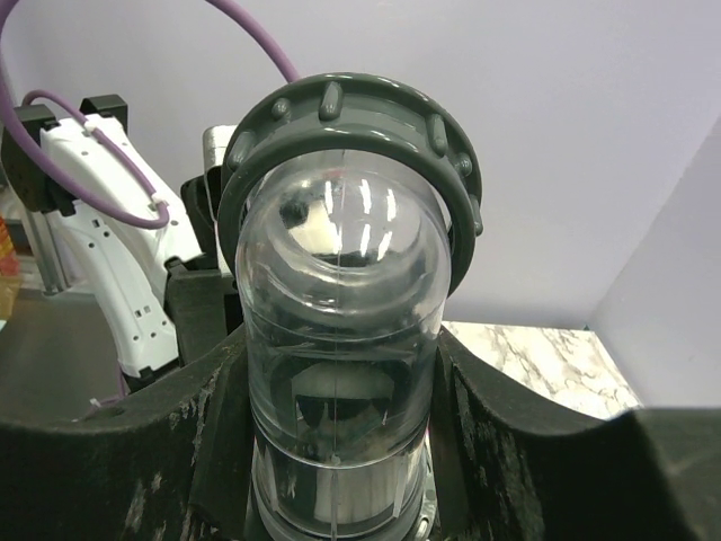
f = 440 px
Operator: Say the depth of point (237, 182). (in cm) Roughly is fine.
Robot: Close to 10 cm.
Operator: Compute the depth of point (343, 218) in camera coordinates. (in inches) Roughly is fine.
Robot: It's about 3 in away.
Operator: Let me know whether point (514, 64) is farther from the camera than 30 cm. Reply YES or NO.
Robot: YES
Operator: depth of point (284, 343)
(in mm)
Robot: Estimated at 91 mm.
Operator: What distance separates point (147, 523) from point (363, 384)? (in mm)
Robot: About 45 mm apart.
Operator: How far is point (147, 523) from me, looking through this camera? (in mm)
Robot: 67 mm, roughly.
